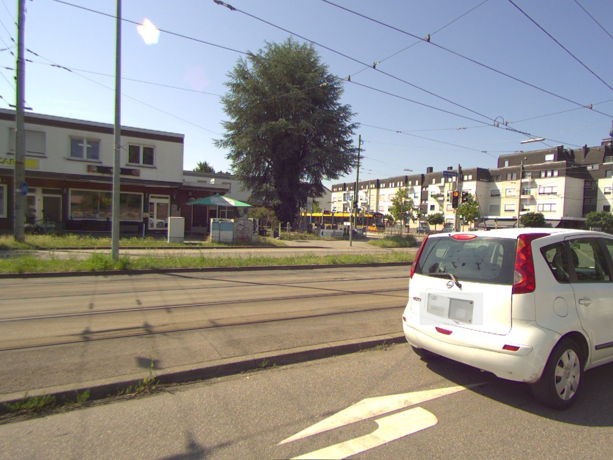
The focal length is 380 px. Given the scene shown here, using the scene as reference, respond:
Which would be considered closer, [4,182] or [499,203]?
[4,182]

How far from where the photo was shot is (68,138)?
23888mm

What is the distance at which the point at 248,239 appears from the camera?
2317 centimetres

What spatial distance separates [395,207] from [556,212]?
27.5 metres

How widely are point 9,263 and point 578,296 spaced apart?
10.9 m

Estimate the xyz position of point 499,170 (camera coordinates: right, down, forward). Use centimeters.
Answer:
(3642, -1074, 7026)

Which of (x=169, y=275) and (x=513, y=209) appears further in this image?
(x=513, y=209)

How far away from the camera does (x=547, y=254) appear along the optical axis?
3331mm

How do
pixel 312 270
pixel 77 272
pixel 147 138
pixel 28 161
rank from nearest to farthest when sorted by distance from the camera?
pixel 77 272
pixel 312 270
pixel 28 161
pixel 147 138

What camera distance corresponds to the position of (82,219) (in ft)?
85.2

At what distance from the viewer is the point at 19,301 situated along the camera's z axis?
622 cm

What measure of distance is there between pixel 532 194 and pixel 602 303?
2821 inches

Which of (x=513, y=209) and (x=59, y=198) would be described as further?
(x=513, y=209)

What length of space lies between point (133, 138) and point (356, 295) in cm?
2281

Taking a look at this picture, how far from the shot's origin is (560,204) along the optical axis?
60.9 metres

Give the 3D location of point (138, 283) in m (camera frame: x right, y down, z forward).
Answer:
(-3.66, 1.12, 8.30)

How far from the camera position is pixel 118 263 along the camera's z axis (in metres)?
9.63

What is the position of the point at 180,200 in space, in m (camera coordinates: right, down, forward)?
(-9.98, -2.21, 30.10)

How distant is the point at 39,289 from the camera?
7267 millimetres

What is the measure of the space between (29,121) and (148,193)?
799cm

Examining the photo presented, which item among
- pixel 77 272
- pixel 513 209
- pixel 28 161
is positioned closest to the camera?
pixel 77 272

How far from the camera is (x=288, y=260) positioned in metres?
12.2

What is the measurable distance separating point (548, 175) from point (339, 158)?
45.4m
